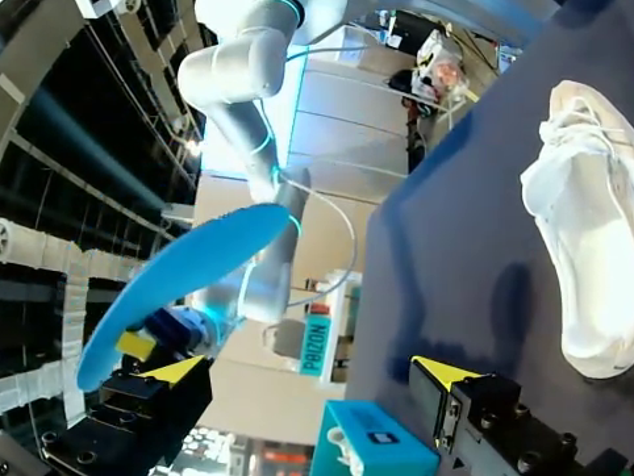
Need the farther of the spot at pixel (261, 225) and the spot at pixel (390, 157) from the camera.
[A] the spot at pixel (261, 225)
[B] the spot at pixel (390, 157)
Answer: B
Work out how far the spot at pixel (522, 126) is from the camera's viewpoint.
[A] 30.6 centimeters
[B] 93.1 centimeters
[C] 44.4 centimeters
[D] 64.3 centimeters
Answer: A
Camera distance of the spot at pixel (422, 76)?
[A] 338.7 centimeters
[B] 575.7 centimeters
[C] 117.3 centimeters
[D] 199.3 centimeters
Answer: D
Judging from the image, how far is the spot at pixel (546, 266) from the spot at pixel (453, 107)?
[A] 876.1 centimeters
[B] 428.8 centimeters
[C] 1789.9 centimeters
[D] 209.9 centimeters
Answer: D
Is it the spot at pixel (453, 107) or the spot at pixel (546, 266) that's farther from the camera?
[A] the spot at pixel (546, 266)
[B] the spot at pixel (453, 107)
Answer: B
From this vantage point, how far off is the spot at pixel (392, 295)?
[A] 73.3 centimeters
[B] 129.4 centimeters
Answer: A
